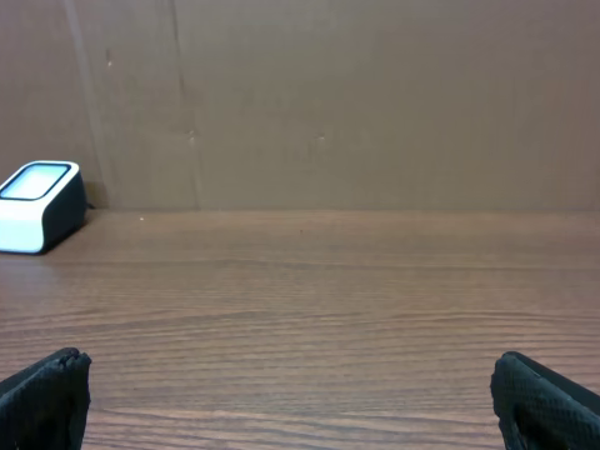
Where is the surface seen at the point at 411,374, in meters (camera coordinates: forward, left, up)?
(0.333, -0.092, -0.123)

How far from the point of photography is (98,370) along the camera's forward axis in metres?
0.339

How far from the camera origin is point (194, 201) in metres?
0.645

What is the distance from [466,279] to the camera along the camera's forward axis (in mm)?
460

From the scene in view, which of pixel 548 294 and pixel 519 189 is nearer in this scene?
pixel 548 294

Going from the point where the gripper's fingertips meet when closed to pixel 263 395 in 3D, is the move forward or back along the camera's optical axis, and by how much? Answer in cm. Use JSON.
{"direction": "forward", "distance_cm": 21.9}

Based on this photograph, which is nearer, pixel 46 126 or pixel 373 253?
pixel 373 253

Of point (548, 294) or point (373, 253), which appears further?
point (373, 253)

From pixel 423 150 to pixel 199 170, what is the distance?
1.107ft

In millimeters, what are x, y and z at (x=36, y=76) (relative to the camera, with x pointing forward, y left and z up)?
(568, 372, 210)

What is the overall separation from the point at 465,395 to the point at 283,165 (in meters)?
0.405

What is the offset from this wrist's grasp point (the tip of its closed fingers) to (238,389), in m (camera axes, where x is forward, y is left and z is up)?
(0.226, 0.049, -0.096)

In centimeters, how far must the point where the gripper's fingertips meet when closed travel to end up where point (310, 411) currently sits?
23.1

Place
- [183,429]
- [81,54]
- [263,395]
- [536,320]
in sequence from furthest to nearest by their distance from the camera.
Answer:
[81,54] > [536,320] > [263,395] > [183,429]

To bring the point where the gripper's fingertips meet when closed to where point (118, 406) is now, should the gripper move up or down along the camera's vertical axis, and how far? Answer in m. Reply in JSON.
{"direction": "down", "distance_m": 0.104}

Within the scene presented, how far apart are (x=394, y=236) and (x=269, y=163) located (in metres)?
0.214

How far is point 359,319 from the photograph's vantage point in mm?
397

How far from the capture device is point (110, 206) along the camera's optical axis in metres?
0.654

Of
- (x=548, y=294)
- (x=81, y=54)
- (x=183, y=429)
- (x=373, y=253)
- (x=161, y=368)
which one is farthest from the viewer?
(x=81, y=54)

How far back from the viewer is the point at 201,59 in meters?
0.551

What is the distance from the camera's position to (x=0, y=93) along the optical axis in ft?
1.907

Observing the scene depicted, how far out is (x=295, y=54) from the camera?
1.789 ft

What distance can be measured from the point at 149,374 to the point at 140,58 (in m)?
0.425

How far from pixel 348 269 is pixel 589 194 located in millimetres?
424

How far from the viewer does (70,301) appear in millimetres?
427

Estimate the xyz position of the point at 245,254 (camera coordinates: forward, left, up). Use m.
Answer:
(0.515, 0.069, -0.037)

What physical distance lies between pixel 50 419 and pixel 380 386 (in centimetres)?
28.2
